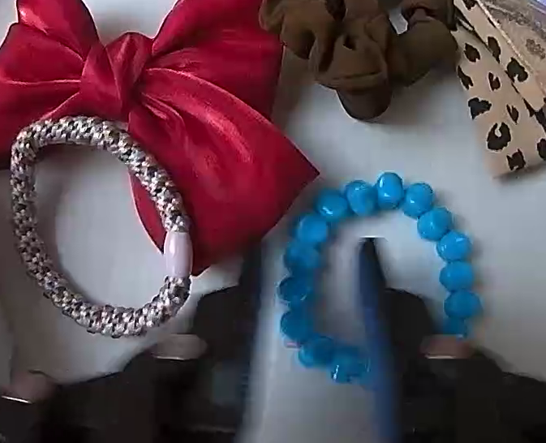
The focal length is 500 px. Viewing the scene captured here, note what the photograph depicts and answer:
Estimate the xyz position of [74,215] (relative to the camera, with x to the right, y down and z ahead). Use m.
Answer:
(-0.059, 0.000, 0.141)

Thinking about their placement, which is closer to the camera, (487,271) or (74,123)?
(74,123)

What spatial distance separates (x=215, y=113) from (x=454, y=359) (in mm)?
84

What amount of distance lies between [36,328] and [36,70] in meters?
0.075

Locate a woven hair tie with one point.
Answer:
[22,223]

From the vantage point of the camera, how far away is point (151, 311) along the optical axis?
0.406 feet

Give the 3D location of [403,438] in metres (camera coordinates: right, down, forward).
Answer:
(0.021, 0.037, 0.076)

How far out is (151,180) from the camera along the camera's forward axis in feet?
0.403

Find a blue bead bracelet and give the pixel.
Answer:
(427, 207)

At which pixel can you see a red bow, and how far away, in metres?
(152, 85), 0.131 metres

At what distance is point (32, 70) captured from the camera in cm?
13.1

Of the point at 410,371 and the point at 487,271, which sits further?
the point at 487,271

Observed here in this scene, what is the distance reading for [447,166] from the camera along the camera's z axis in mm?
155

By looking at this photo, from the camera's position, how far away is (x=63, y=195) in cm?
14.1

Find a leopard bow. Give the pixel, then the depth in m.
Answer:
[363,28], 0.123 m

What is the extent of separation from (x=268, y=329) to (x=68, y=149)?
0.080 meters

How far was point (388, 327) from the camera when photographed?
95mm

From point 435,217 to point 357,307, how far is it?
3.5 centimetres

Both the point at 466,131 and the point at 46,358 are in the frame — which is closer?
the point at 46,358

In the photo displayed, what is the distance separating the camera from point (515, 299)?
0.489ft

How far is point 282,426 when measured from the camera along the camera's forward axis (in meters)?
0.136
